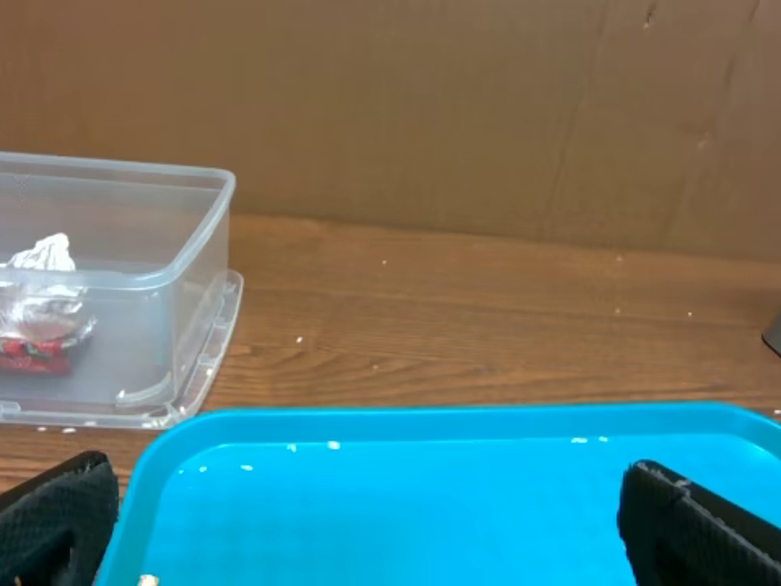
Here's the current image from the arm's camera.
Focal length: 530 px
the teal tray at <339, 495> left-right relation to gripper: Left
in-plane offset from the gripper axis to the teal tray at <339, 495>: 17 millimetres left and 152 millimetres down
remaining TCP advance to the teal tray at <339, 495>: 139 millimetres
